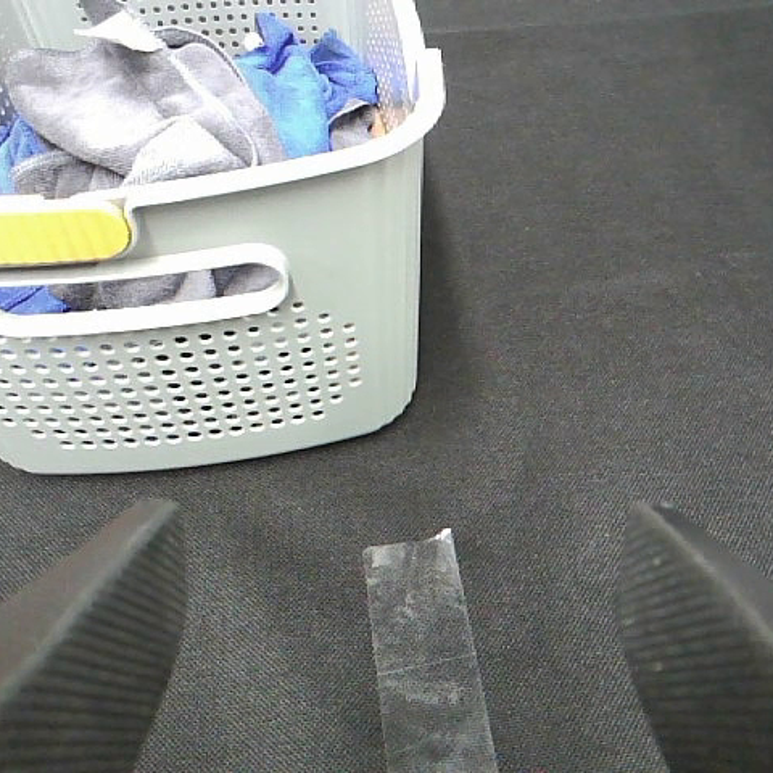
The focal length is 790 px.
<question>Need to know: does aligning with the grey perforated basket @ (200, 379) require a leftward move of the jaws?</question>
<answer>Yes</answer>
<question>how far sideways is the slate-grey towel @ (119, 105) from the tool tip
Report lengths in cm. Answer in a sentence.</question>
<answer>The lateral shift required before the jaws line up with the slate-grey towel @ (119, 105) is 15.2 centimetres to the left.</answer>
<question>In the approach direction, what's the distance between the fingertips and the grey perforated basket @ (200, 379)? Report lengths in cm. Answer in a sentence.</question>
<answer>The axial distance from the jaws to the grey perforated basket @ (200, 379) is 23.2 centimetres.</answer>
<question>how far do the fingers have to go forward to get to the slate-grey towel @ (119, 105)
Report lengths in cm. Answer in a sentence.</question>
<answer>In the pointing direction, the distance still to close between the jaws and the slate-grey towel @ (119, 105) is 36.3 centimetres.</answer>
